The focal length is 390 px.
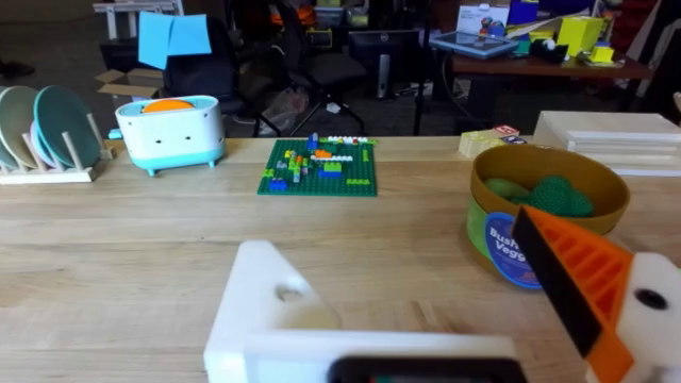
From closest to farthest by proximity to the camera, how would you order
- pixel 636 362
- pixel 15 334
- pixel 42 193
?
pixel 636 362
pixel 15 334
pixel 42 193

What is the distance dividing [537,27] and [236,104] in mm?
1392

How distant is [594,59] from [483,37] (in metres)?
0.420

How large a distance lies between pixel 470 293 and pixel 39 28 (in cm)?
593.5

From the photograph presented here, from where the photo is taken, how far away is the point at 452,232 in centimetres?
45.7

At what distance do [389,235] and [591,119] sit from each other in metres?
0.400

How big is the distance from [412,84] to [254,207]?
9.134ft

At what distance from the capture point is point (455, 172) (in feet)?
1.873

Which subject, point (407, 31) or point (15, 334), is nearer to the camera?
point (15, 334)

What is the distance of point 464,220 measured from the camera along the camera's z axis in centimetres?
47.7

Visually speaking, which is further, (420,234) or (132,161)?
(132,161)

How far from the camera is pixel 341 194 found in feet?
1.702

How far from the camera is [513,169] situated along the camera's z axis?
0.440 m

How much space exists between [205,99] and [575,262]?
0.534 meters

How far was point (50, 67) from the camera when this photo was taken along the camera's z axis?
342.8 centimetres

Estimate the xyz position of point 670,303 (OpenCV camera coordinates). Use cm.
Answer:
(9.1, 3.0, 10.6)

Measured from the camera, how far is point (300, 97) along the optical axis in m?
2.552

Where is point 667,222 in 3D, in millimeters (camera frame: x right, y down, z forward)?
(404, 34, 474)

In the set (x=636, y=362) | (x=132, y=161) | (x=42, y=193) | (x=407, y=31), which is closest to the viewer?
(x=636, y=362)

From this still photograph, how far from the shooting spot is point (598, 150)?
565 mm

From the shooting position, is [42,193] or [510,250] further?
[42,193]

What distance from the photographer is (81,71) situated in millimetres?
3324

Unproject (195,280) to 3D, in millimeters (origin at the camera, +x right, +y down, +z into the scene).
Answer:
(-144, 86, 393)
